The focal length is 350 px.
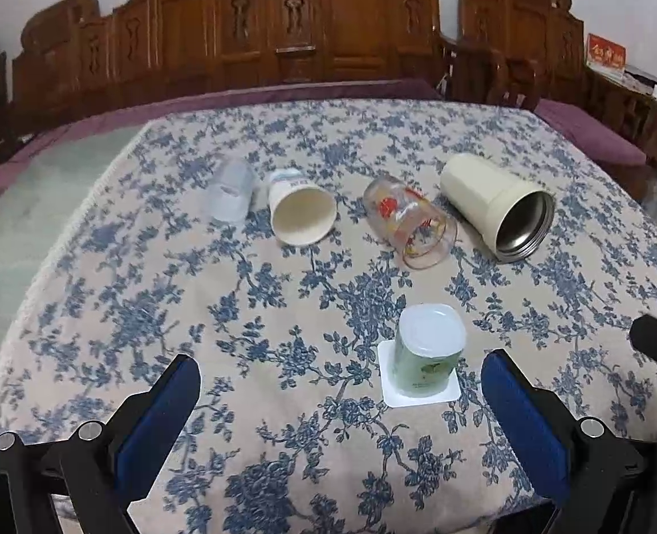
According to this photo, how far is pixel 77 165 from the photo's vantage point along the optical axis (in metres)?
0.599

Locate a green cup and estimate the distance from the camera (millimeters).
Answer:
(426, 350), 220 millimeters

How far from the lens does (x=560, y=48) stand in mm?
1149

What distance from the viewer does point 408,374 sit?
238 millimetres

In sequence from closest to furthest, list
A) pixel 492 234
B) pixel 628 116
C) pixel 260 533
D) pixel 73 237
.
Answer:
pixel 260 533
pixel 492 234
pixel 73 237
pixel 628 116

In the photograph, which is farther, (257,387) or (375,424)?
(257,387)

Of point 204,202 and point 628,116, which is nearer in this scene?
point 204,202

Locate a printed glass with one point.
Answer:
(411, 223)

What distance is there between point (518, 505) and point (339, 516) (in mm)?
132

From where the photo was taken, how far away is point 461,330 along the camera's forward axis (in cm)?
22.9

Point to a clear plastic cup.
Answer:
(231,194)

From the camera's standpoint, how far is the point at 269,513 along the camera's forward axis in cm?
19.3

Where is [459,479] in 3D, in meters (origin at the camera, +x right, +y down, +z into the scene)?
(0.092, 0.153, 0.205)

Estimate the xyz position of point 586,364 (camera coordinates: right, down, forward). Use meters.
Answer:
(0.245, 0.096, 0.259)

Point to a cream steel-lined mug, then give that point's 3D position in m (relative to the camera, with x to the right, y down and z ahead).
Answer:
(499, 206), at (0.173, -0.061, 0.320)

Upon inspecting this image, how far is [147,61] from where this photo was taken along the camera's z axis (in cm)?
116.9

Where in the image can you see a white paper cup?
[300,207]

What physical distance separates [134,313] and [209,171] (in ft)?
0.934

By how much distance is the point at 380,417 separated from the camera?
0.809 feet

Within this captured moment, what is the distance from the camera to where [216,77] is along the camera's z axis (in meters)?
1.235

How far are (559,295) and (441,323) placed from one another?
0.193 metres

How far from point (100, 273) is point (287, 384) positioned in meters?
0.272

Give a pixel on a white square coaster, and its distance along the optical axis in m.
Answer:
(396, 396), 0.258 m
